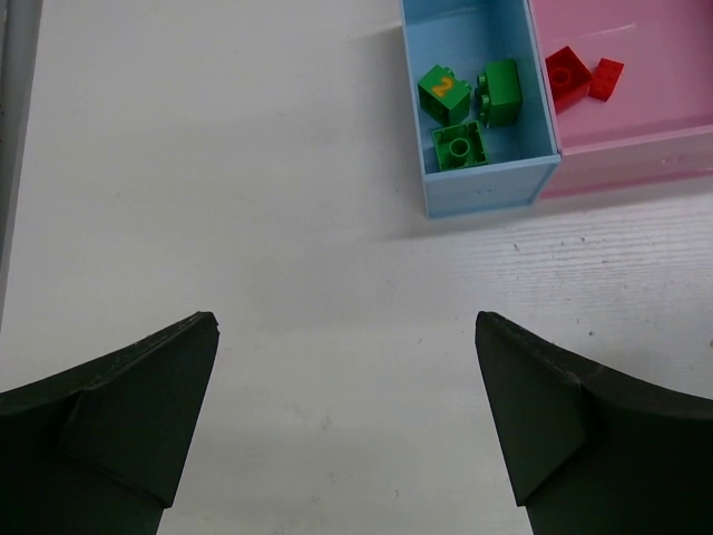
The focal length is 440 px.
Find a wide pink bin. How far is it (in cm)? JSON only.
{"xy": [647, 136], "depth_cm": 22.5}
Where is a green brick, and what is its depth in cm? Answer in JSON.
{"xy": [443, 95], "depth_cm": 29.1}
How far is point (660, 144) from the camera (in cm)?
23.0
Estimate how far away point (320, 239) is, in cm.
32.6
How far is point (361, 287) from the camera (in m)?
0.31
